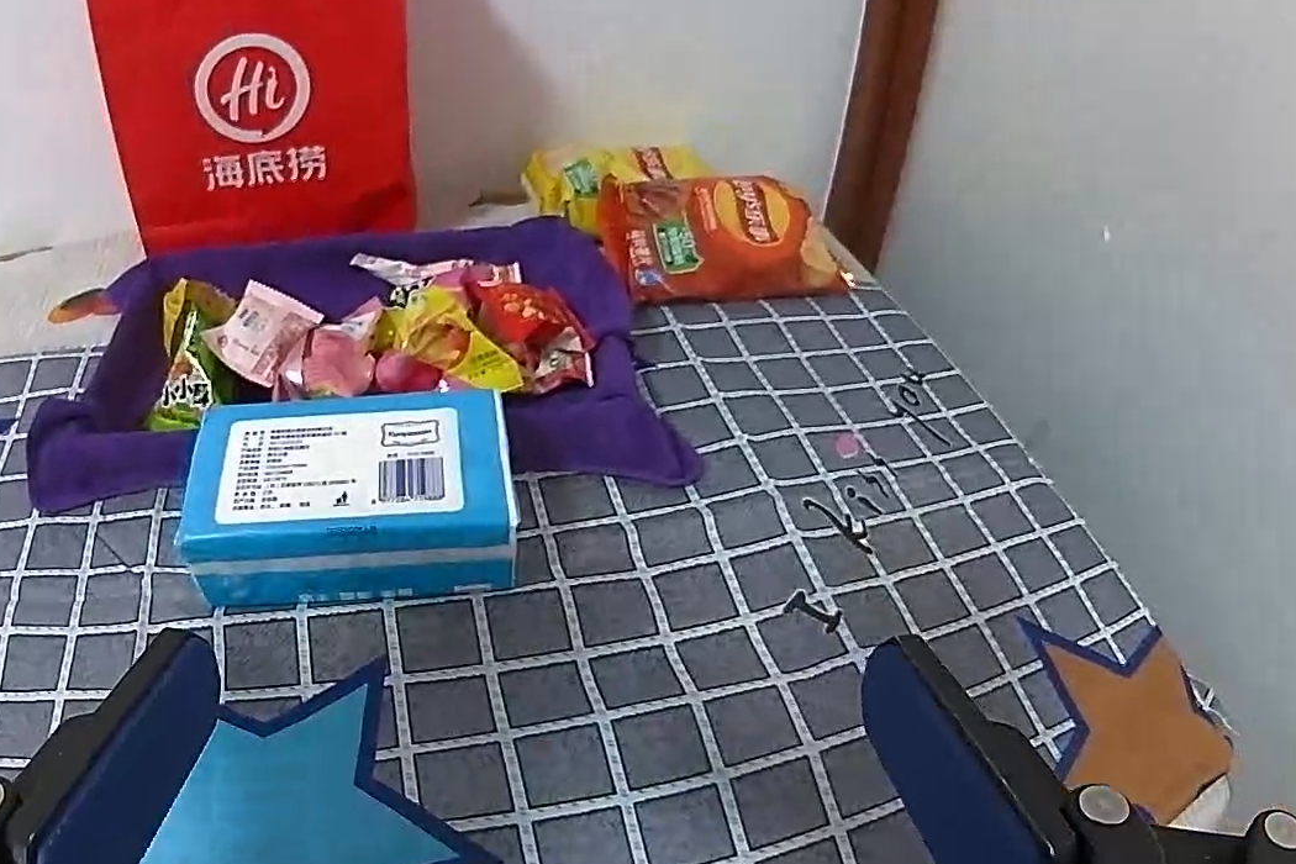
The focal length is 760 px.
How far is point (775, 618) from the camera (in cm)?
35.6
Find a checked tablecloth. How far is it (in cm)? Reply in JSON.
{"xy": [652, 691], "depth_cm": 32.3}
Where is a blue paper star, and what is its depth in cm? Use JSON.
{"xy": [294, 815], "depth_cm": 26.8}
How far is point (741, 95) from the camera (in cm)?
68.7
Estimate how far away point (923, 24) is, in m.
0.604
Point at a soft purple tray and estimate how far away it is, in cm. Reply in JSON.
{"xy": [84, 457], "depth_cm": 37.4}
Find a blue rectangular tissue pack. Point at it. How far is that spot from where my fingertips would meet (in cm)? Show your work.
Where the fingertips would meet: at (550, 628), depth ~ 12.9 cm
Blue rectangular tissue pack: at (349, 500), depth ~ 32.9 cm
Forward = object depth - fingertip depth = 32.9 - 12.9 = 20.0 cm
Right of the fingertips ~ -8.7 cm
Down from the fingertips ~ 0.0 cm
Total distance = sqrt(forward**2 + right**2 + down**2) = sqrt(20.0**2 + (-8.7)**2 + 0.0**2) = 21.8 cm
